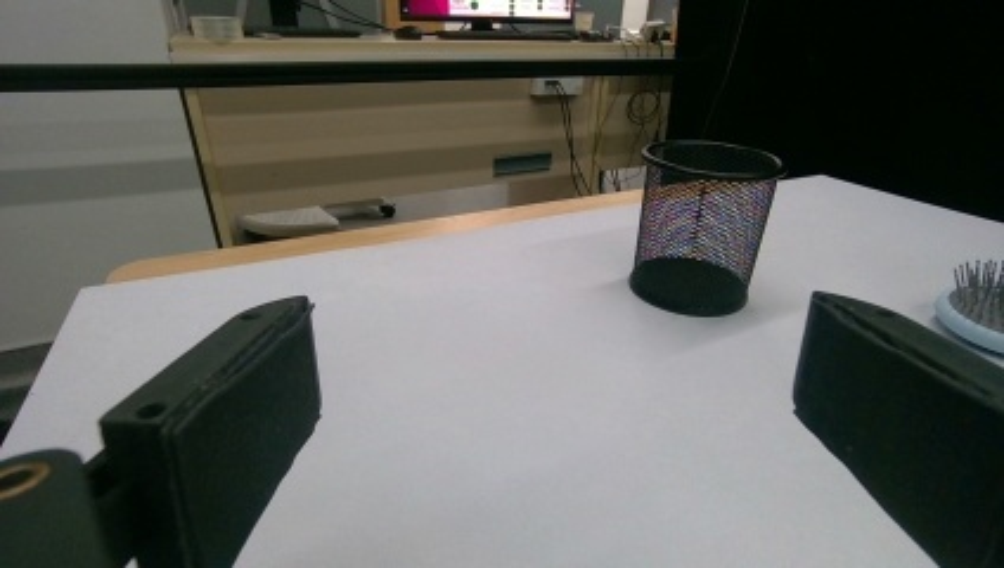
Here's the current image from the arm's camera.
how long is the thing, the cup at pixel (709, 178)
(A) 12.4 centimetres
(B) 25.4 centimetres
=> (A) 12.4 centimetres
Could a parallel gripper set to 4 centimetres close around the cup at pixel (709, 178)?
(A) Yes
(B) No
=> (B) No
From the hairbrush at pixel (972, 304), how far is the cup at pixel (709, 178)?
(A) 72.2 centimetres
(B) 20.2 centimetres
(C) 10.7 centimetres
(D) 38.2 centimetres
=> (B) 20.2 centimetres
